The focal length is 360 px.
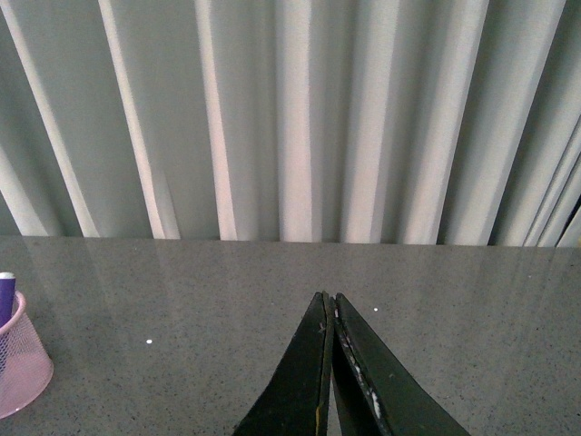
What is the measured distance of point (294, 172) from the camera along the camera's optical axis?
0.589 meters

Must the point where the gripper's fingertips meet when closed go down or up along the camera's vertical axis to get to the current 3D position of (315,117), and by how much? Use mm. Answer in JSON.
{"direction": "up", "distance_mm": 180}

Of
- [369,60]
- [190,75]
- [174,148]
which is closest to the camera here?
[369,60]

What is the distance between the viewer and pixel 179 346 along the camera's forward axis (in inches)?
17.18

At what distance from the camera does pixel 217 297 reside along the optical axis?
51.8 cm

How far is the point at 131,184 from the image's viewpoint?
2.128ft

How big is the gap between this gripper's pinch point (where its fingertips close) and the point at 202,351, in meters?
0.371

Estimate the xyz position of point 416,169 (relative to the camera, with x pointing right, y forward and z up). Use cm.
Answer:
(20.5, 59.0, 8.7)

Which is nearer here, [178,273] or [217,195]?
[178,273]

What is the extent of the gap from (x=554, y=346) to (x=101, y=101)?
713 millimetres

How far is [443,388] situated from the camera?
0.382 m

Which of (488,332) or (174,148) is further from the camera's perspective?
(174,148)

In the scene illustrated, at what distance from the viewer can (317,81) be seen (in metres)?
0.519

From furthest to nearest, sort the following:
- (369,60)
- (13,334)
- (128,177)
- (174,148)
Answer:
(128,177)
(174,148)
(369,60)
(13,334)

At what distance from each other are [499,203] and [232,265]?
0.453 m

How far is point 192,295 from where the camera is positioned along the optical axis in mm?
520

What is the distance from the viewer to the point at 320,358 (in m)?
0.072

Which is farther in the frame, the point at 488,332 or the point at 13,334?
the point at 488,332

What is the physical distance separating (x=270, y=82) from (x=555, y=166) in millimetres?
451

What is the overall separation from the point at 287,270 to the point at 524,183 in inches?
15.88

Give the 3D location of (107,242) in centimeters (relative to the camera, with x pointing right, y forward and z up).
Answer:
(-33.3, 65.3, -3.6)

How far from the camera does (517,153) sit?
0.569 metres

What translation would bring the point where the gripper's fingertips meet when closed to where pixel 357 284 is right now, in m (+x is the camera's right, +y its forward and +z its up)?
(0.092, 0.443, -0.071)

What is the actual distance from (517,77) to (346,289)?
0.375 m

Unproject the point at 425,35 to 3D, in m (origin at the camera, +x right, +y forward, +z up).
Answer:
(0.189, 0.505, 0.263)

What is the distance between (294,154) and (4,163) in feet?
1.550

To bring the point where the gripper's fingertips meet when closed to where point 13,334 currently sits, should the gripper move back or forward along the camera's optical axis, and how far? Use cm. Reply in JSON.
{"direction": "forward", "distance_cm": 24.0}
